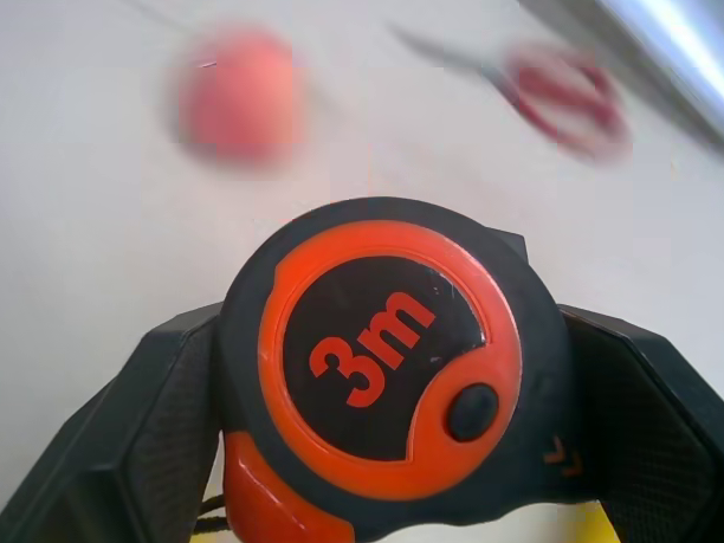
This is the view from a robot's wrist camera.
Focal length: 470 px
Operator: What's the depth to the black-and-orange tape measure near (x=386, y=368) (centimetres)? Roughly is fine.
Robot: 7 cm
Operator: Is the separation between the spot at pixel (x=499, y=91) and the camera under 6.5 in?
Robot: no
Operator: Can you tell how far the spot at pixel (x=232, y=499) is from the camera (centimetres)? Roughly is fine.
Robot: 7 cm
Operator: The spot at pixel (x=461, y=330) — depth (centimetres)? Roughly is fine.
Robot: 8 cm
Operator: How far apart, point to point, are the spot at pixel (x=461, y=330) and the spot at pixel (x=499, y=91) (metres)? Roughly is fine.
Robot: 0.33 m
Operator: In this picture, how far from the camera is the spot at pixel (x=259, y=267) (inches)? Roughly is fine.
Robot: 3 in
